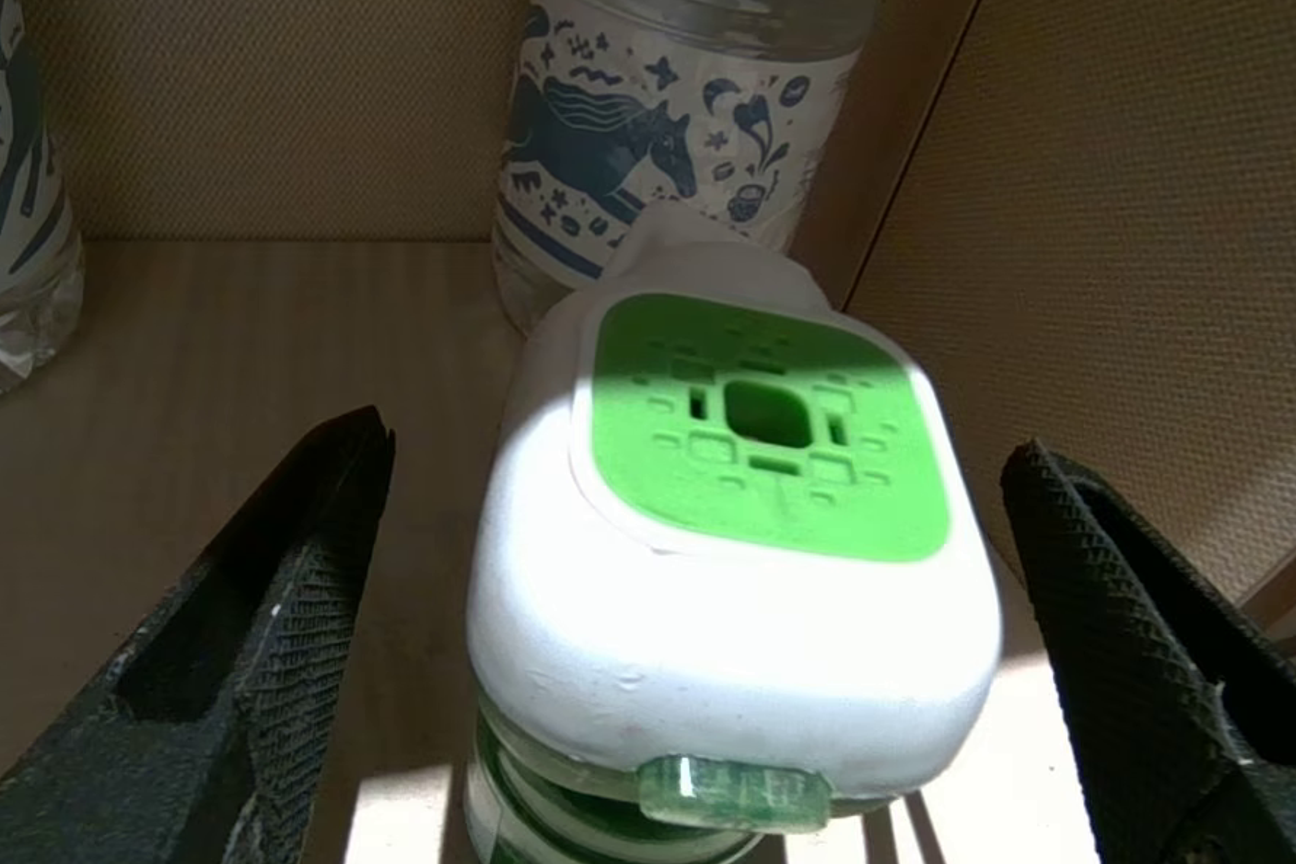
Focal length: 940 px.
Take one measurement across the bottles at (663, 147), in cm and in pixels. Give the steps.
Physical size ~ 6.5 cm
Edges: (505, 147), (824, 147)
Size in the image = 824 - 505 = 319 px
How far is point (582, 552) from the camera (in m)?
0.078
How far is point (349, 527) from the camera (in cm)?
10.1
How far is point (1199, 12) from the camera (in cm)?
15.0
